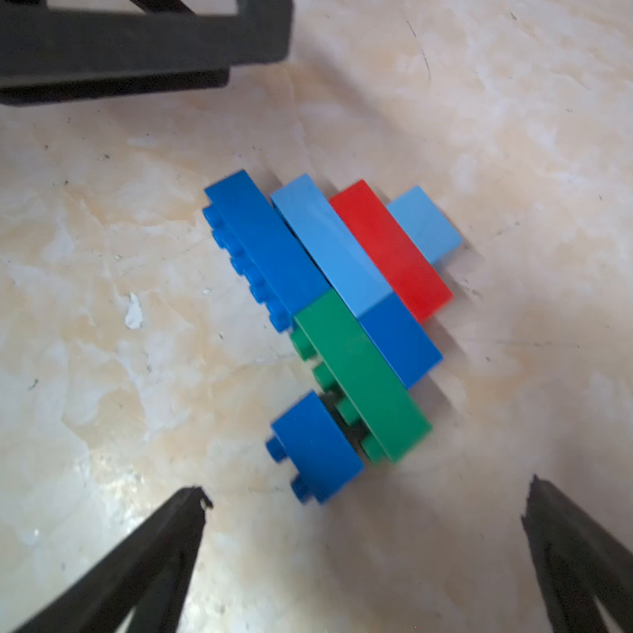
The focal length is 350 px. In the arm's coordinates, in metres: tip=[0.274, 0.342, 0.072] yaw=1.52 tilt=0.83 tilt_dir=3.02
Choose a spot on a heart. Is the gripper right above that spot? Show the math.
Heart: at (345, 307)
Where the gripper would land: (351, 493)
Gap right in the picture ≈ -0.005 m
Gap up in the picture ≈ 0.066 m
Picture right, in the arm's axes = (cos(yaw), sin(yaw)) = (cos(1.52), sin(1.52)) = (0.051, 0.999)
Picture up, in the arm's axes = (-sin(yaw), cos(yaw)) = (-0.999, 0.051)
Move = gap right × picture right + gap up × picture up = -0.005 × (0.051, 0.999) + 0.066 × (-0.999, 0.051) = (-0.066, -0.002) m
Target = tip + move = (0.274, 0.342) + (-0.066, -0.002) = (0.208, 0.340) m
Length of the move = √((-0.066)² + (-0.002)²) = 0.066 m
Lined up (within 0.02 m)? 0.066 ≥ 0.02, so no
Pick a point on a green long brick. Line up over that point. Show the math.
Green long brick: at (361, 372)
Where the gripper would land: (351, 493)
Gap right in the picture ≈ 0.001 m
Gap up in the picture ≈ 0.042 m
Picture right, in the arm's axes = (cos(yaw), sin(yaw)) = (cos(1.52), sin(1.52)) = (0.051, 0.999)
Picture up, in the arm's axes = (-sin(yaw), cos(yaw)) = (-0.999, 0.051)
Move = gap right × picture right + gap up × picture up = 0.001 × (0.051, 0.999) + 0.042 × (-0.999, 0.051) = (-0.042, 0.003) m
Target = tip + move = (0.274, 0.342) + (-0.042, 0.003) = (0.232, 0.345) m
Length of the move = √((-0.042)² + 0.003²) = 0.042 m
Lined up before moving (within 0.02 m)? 0.042 ≥ 0.02, so no
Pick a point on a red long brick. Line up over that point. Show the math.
Red long brick: at (390, 250)
Where the gripper would land: (351, 493)
Gap right in the picture ≈ 0.012 m
Gap up in the picture ≈ 0.091 m
Picture right, in the arm's axes = (cos(yaw), sin(yaw)) = (cos(1.52), sin(1.52)) = (0.051, 0.999)
Picture up, in the arm's axes = (-sin(yaw), cos(yaw)) = (-0.999, 0.051)
Move = gap right × picture right + gap up × picture up = 0.012 × (0.051, 0.999) + 0.091 × (-0.999, 0.051) = (-0.090, 0.017) m
Target = tip + move = (0.274, 0.342) + (-0.090, 0.017) = (0.184, 0.359) m
Length of the move = √((-0.090)² + 0.017²) = 0.092 m
Lined up before moving (within 0.02 m)? 0.092 ≥ 0.02, so no
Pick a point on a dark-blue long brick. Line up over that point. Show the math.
Dark-blue long brick: at (262, 241)
Where the gripper would land: (351, 493)
Gap right in the picture ≈ -0.041 m
Gap up in the picture ≈ 0.091 m
Picture right, in the arm's axes = (cos(yaw), sin(yaw)) = (cos(1.52), sin(1.52)) = (0.051, 0.999)
Picture up, in the arm's axes = (-sin(yaw), cos(yaw)) = (-0.999, 0.051)
Move = gap right × picture right + gap up × picture up = -0.041 × (0.051, 0.999) + 0.091 × (-0.999, 0.051) = (-0.093, -0.036) m
Target = tip + move = (0.274, 0.342) + (-0.093, -0.036) = (0.181, 0.306) m
Length of the move = √((-0.093)² + (-0.036)²) = 0.100 m
Lined up before moving (within 0.02 m)? 0.100 ≥ 0.02, so no
